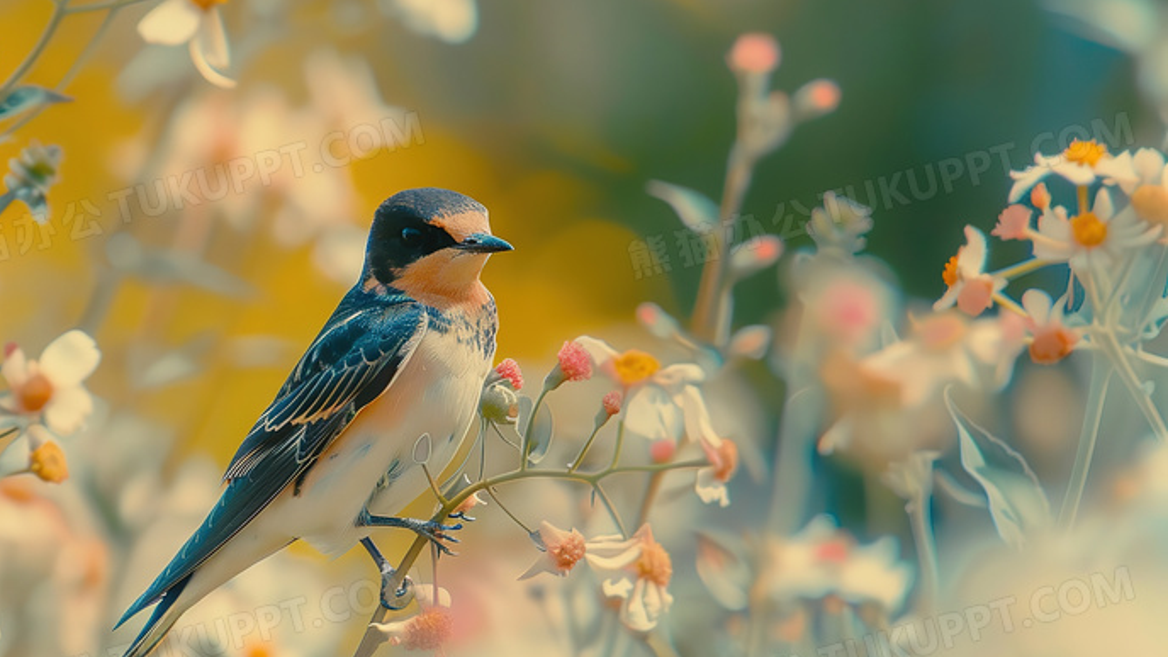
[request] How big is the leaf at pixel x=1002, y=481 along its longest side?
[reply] 3.7cm.
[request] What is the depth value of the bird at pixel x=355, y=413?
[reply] 53.0cm.
